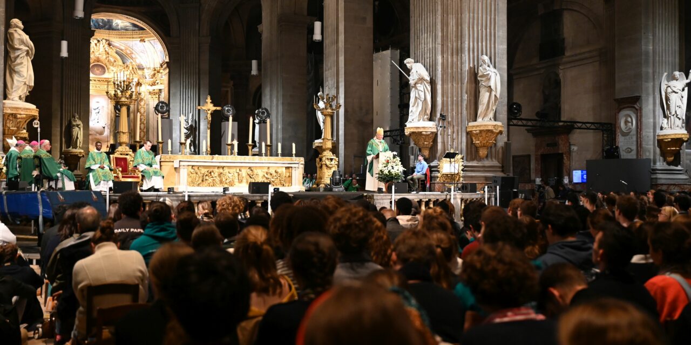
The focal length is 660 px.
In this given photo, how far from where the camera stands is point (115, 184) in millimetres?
13227

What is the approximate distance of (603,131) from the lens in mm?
23719

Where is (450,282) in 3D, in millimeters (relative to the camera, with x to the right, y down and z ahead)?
(590, 620, 3719)

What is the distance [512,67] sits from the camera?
95.5ft

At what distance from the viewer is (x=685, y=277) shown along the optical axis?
362 centimetres

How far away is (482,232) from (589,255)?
761mm

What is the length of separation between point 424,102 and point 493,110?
1718mm

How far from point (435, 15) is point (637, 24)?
8763 mm

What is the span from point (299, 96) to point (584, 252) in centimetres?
2139

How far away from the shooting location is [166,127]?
2369 cm

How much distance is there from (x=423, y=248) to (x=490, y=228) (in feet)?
2.53

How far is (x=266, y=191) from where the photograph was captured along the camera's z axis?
14.2m

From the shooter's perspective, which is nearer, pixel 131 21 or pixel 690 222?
pixel 690 222

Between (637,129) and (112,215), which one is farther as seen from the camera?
(637,129)

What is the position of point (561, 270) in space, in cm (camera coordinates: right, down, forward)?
(99, 45, 305)

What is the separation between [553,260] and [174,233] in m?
2.88

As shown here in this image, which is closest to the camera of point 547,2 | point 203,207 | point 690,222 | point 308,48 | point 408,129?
point 690,222

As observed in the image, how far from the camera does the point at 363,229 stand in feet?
12.2

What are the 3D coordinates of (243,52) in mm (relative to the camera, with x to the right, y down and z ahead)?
(-5830, -6845, 37719)

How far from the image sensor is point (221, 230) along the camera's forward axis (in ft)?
16.4

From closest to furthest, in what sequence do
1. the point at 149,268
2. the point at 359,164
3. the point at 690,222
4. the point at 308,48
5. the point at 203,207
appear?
the point at 149,268
the point at 690,222
the point at 203,207
the point at 359,164
the point at 308,48

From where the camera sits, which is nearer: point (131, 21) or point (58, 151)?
point (58, 151)

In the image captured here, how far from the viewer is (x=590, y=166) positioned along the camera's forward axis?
66.2ft
